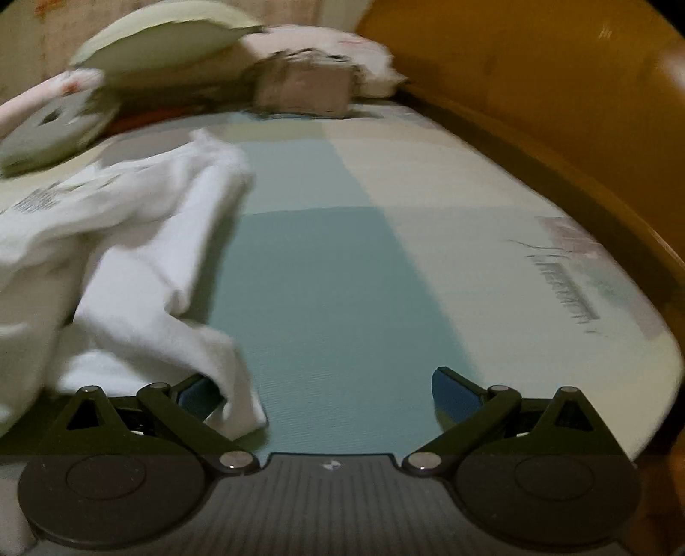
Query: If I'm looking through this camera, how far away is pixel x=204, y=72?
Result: 58.9cm.
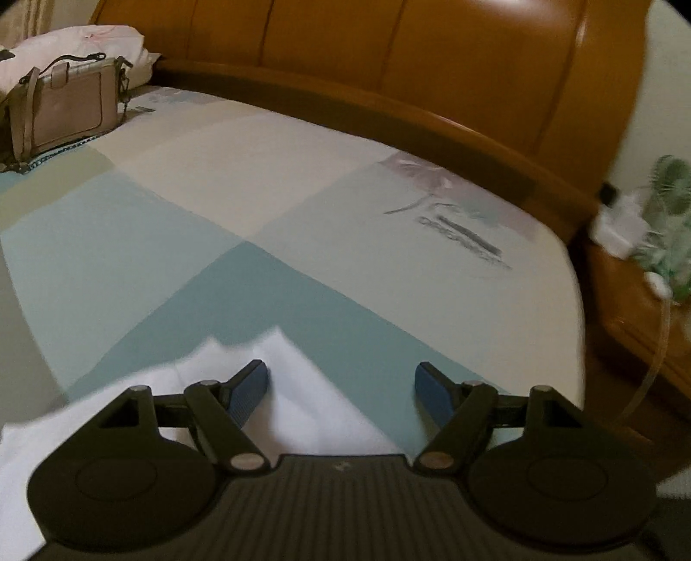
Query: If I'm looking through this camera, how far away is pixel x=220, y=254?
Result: 21.9cm.
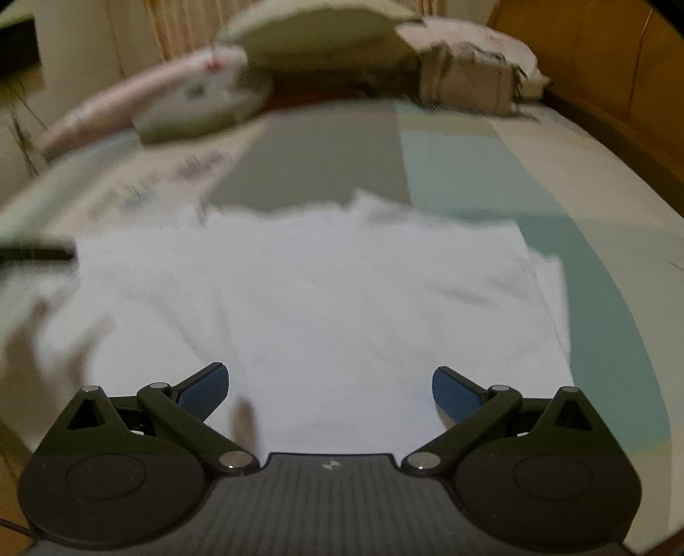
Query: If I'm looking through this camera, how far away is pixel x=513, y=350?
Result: 15.8cm.
